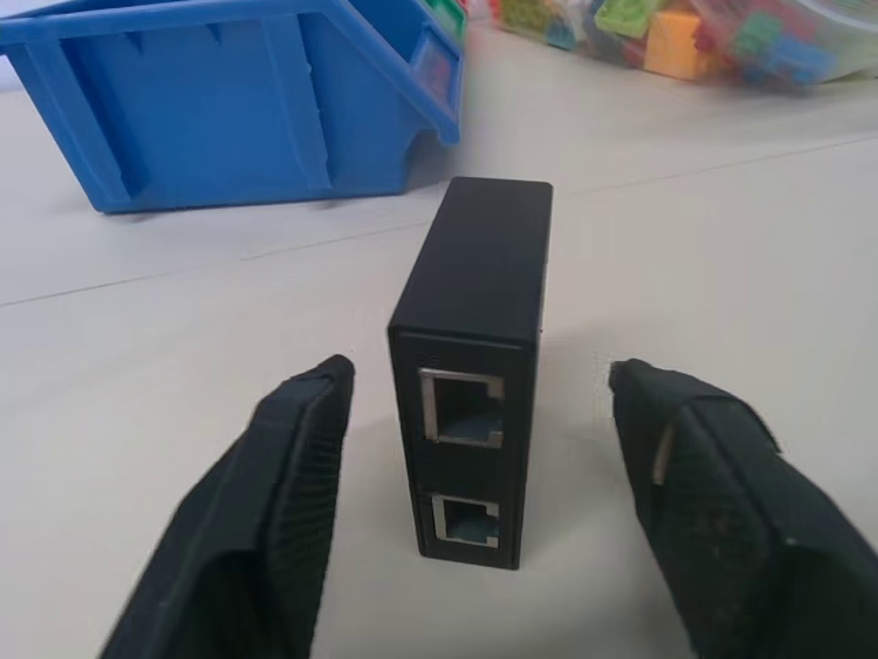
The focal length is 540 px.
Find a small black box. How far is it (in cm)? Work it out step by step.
Pixel: (472, 357)
Edges: (392, 363), (535, 376)
Size in the image = sqrt((535 - 392)^2 + (376 - 363)^2) = 144 px
Actual size ≈ 2.1 cm
Distance = focal length * actual size / size in the image = 540 * 2.1 / 144 = 7.9 cm
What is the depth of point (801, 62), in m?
0.287
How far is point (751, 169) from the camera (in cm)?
23.7
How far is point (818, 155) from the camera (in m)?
0.241
